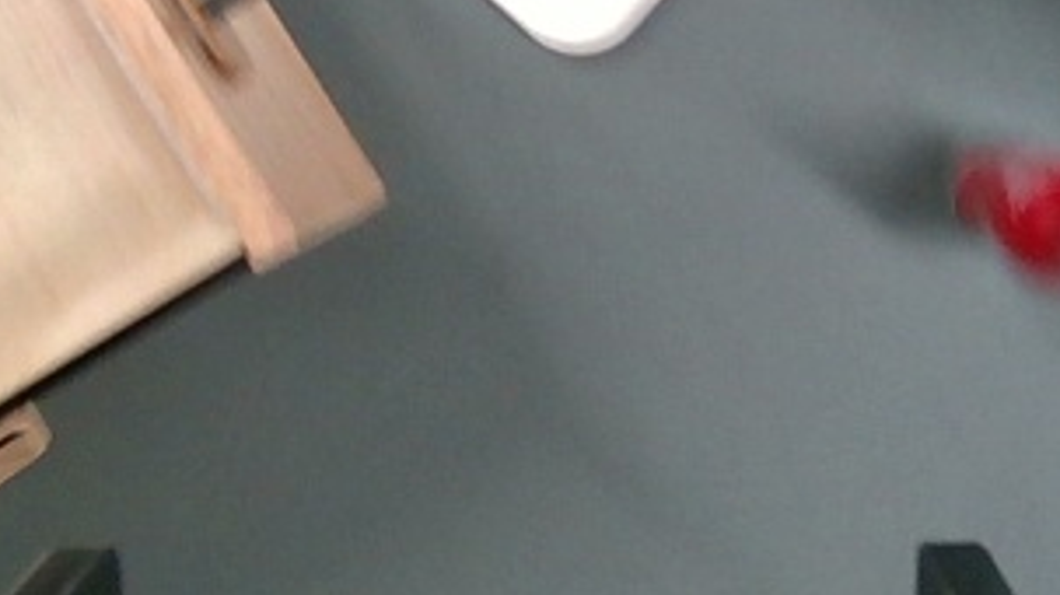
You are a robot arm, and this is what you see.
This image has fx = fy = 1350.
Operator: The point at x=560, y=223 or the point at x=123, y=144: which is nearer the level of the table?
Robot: Of the point at x=560, y=223 and the point at x=123, y=144, the point at x=560, y=223 is lower.
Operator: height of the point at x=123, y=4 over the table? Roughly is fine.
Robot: The point at x=123, y=4 is 304 mm above the table.
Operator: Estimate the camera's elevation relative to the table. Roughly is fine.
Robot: The camera is 669 mm above the table.
